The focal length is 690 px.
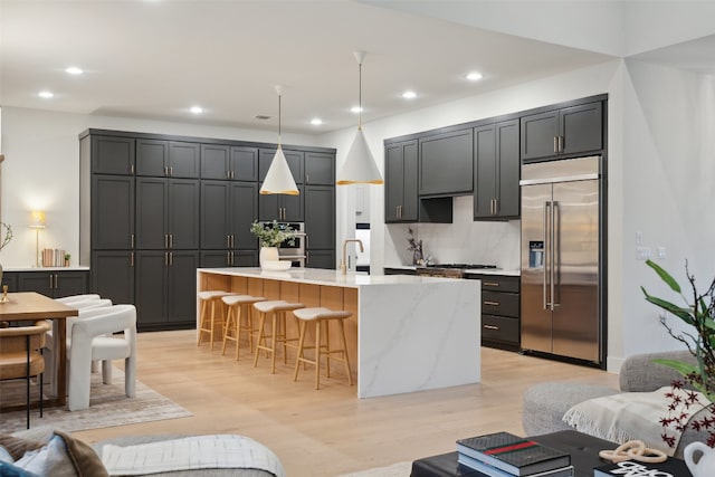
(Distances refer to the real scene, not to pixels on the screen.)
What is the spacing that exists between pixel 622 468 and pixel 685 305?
534cm

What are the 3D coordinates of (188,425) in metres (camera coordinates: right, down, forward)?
(-1.04, 1.15, 4.25)

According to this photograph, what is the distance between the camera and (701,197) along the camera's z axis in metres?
6.57

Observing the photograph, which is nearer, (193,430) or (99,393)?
(193,430)

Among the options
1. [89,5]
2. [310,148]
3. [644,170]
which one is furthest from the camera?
[310,148]

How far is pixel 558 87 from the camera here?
22.0 ft

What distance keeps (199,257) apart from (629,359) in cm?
654

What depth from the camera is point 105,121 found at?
351 inches

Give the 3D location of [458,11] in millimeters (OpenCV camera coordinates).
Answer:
(756, -1696, 5145)

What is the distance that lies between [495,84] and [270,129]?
3887 mm

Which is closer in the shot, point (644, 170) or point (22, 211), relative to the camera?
point (644, 170)

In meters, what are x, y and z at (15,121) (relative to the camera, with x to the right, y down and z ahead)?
(-4.16, -1.43, 8.36)

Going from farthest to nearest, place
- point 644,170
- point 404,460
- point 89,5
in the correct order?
point 644,170, point 89,5, point 404,460

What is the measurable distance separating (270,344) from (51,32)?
3.48 m

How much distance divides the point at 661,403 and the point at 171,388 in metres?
3.66

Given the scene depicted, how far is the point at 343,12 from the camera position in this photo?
4891 mm

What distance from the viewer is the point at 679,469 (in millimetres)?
1952

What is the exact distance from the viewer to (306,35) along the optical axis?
5.42m

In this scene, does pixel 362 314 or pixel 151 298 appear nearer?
pixel 362 314

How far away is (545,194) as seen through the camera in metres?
6.64

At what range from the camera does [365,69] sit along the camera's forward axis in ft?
21.4

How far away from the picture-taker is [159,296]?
8.66 m

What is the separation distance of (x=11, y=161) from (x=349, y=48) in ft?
16.0
